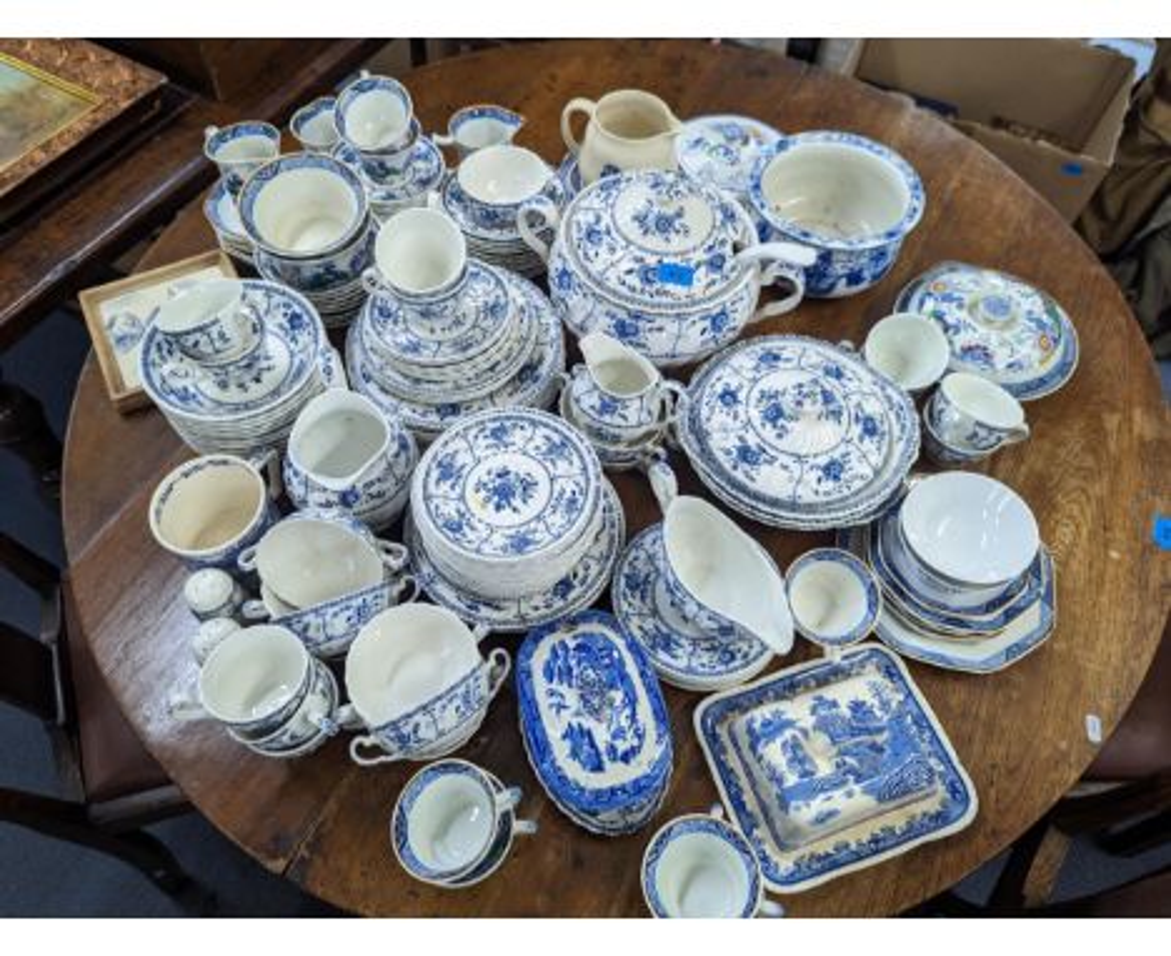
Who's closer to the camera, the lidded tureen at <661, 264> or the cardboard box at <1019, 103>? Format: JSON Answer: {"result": "lidded tureen"}
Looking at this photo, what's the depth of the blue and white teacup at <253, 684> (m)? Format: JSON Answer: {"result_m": 1.13}
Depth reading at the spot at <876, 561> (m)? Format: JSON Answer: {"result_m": 1.22}
